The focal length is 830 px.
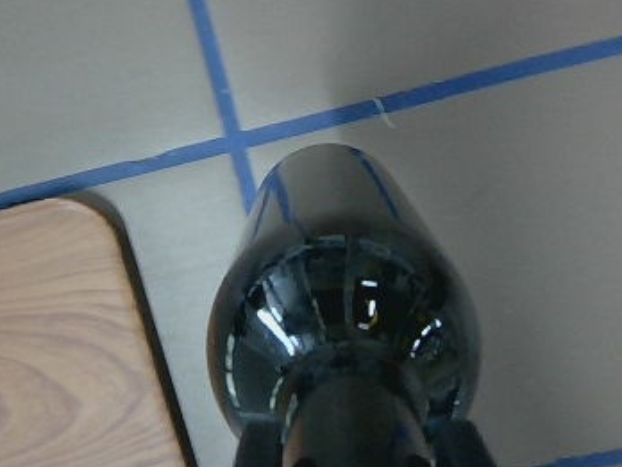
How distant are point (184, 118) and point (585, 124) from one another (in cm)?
22.9

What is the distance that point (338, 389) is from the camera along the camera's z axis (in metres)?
0.173

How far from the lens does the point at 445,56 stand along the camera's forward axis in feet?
1.518

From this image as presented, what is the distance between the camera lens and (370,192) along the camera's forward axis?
0.262m

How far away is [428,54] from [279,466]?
1.154ft

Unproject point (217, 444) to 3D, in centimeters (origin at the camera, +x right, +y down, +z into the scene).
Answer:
(-5.9, 13.2, 52.8)

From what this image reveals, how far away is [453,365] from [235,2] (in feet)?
1.031

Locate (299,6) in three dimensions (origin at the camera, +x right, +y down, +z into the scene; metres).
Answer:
(-0.007, -0.129, 0.460)

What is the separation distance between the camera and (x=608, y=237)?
482mm

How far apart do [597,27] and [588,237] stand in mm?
119

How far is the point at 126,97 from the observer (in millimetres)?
478

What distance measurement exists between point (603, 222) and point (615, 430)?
0.422 feet

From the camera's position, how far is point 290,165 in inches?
13.53

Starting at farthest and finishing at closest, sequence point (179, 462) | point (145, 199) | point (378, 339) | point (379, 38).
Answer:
point (179, 462) → point (145, 199) → point (379, 38) → point (378, 339)

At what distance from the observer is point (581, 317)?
0.495m

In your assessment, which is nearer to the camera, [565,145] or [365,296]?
[365,296]

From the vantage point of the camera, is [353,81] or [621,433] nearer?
[353,81]

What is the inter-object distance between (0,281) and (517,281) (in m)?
0.312

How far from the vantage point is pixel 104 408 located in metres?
0.524

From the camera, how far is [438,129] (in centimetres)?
47.3

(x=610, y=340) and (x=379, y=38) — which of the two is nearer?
(x=379, y=38)

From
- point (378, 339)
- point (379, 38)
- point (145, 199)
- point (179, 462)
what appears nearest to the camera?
point (378, 339)

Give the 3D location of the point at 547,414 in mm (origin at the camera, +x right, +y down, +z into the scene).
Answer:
(143, 108, 510)
